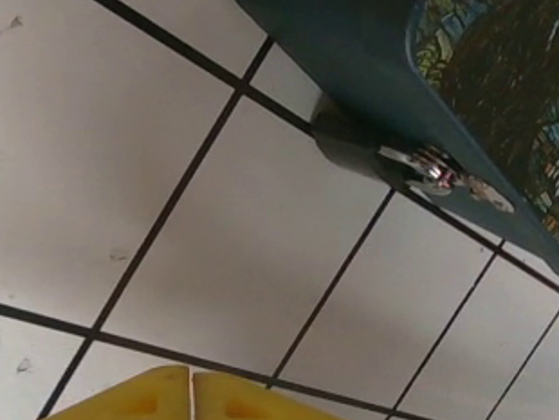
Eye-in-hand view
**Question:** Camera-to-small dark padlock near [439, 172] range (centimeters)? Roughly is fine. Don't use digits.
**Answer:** Twenty-four centimetres.

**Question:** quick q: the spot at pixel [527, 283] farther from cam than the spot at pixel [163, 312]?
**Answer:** Yes.

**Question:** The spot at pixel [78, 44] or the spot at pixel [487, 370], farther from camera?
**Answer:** The spot at pixel [487, 370].

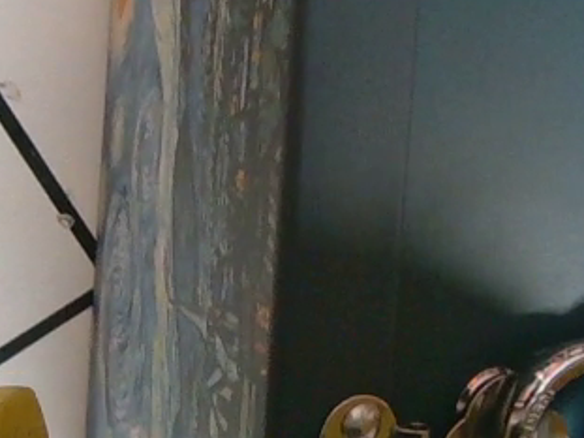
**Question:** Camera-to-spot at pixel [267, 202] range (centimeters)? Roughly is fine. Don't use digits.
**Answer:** Nine centimetres.

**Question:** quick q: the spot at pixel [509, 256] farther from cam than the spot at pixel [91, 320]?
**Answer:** No.

